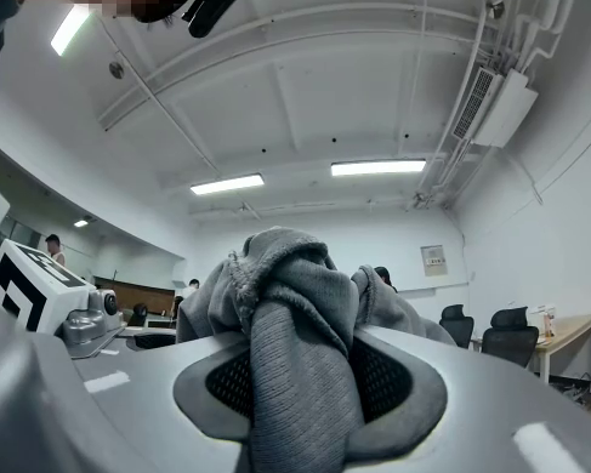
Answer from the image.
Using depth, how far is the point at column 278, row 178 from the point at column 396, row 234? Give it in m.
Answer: ~2.32 m.
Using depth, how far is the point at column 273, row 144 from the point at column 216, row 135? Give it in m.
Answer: ~0.85 m.
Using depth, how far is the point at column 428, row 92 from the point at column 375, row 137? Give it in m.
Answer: ~0.93 m.
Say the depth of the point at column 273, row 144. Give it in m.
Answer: ~2.52 m.
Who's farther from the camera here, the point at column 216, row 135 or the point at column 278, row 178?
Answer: The point at column 278, row 178.
